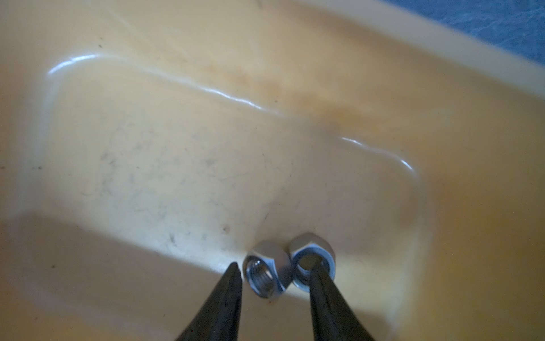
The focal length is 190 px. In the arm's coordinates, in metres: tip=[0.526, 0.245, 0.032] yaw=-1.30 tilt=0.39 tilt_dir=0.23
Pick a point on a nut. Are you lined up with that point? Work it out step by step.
Nut: at (311, 250)
Going straight down, the gripper lands at: (274, 275)
Gap right in the picture ≈ 0.019 m
Gap up in the picture ≈ 0.009 m
Picture right, in the arm's axes = (cos(yaw), sin(yaw)) = (cos(-1.30), sin(-1.30)) = (0.267, -0.964)
Picture up, in the arm's axes = (-sin(yaw), cos(yaw)) = (0.964, 0.267)
Move = gap right × picture right + gap up × picture up = 0.019 × (0.267, -0.964) + 0.009 × (0.964, 0.267) = (0.014, -0.016) m
Target = tip + move = (0.526, 0.245) + (0.014, -0.016) = (0.540, 0.229) m
Distance to move = √(0.014² + (-0.016)²) = 0.021 m
Lined up (within 0.02 m)? 0.021 ≥ 0.02, so no
